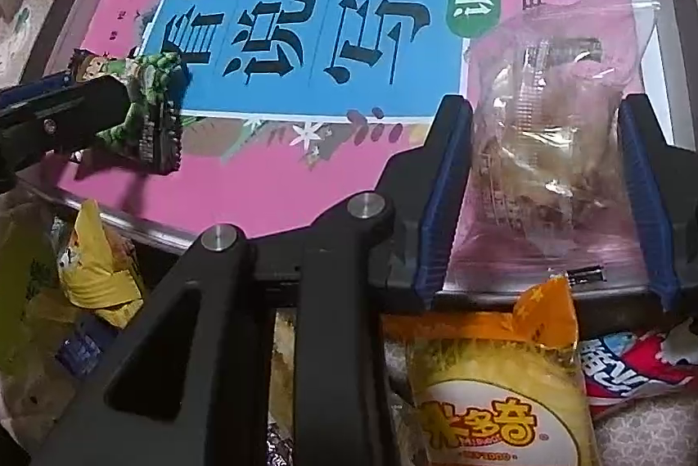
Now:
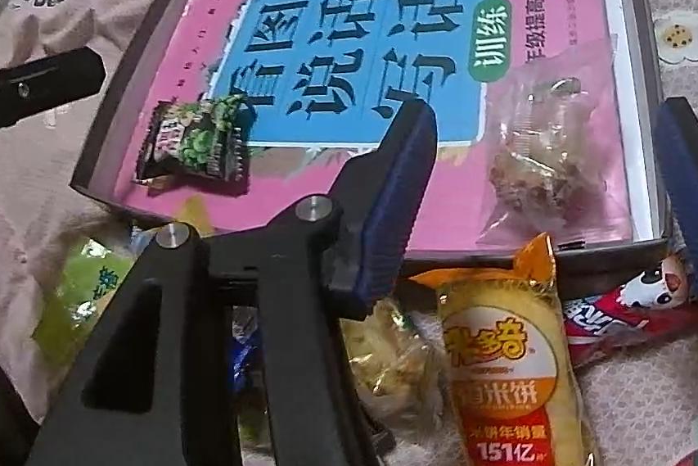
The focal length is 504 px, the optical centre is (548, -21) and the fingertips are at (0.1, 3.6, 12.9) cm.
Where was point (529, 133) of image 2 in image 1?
[538, 131]
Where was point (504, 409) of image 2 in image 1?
out of view
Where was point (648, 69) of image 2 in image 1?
[689, 29]
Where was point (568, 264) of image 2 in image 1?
[585, 302]
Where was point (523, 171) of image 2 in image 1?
[527, 184]
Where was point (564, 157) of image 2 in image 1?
[588, 168]
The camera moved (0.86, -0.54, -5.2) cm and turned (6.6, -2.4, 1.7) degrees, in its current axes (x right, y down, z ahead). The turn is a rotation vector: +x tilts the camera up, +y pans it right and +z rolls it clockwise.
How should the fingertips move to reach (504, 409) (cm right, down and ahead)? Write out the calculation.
Same point in image 1: out of view, so can't triangulate
Depth: about 9.9 cm
Right of the camera: about -1.2 cm
Down from the camera: about 11.6 cm
From the fingertips = (right, down, depth) - fingertips = (-1.2, 11.6, 9.9) - (0.1, 3.6, 12.9) = (-1.3, 8.0, -3.0) cm
Between the fingers? no
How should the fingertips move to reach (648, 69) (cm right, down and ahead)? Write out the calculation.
Same point in image 1: (689, 29)
Lens distortion: small
With the camera's turn undone = (689, 29) rotated by (-6.6, 2.4, -1.7) degrees = (717, 85)
Parallax in x = 717 - 648 = 69 px
Pixels from centre = 717 - 548 = 169 px
Depth = (focal length * move right - pixels from centre * move ahead) / parallax = (504 * 0.86 - 169 * (-5.2)) / 69 = (433.44 - (-878.8)) / 69 = 1312.24 / 69 = 19.0 cm
Right of the camera: about 3.9 cm
Down from the camera: about 3.5 cm
From the fingertips = (right, down, depth) - fingertips = (3.9, 3.5, 19.0) - (0.1, 3.6, 12.9) = (3.8, -0.1, 6.1) cm
Between the fingers? no
